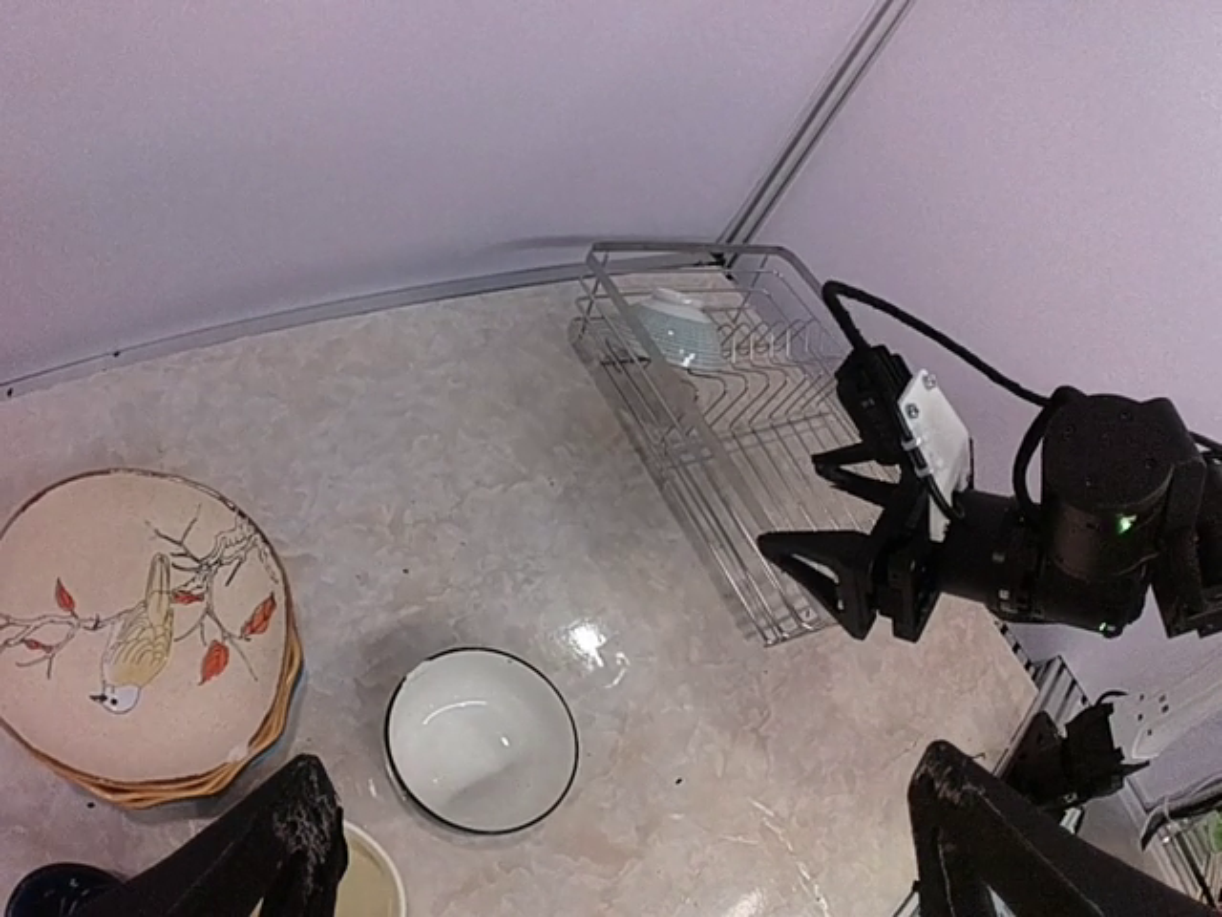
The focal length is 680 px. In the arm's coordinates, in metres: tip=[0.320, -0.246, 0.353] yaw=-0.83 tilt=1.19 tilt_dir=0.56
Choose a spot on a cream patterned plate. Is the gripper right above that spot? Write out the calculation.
Cream patterned plate: at (149, 669)
Spot straight below the gripper: (390, 883)
Offset right in the picture ≈ -0.157 m
Offset up in the picture ≈ 0.086 m
Picture right, in the arm's axes = (cos(yaw), sin(yaw)) = (cos(-0.83), sin(-0.83)) = (0.675, -0.738)
Picture up, in the arm's axes = (-sin(yaw), cos(yaw)) = (0.738, 0.675)
Move = offset right × picture right + offset up × picture up = -0.157 × (0.675, -0.738) + 0.086 × (0.738, 0.675) = (-0.043, 0.174) m
Goal = tip + move = (0.320, -0.246) + (-0.043, 0.174) = (0.277, -0.072) m
Length of the move = √((-0.043)² + 0.174²) = 0.179 m
Lined up (within 0.02 m)? 0.179 ≥ 0.02, so no
